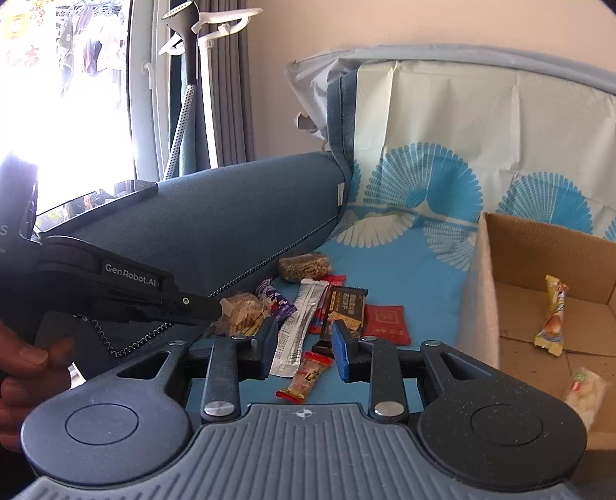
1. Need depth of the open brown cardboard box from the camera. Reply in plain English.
It's 31.0 cm away.
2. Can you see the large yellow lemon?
No
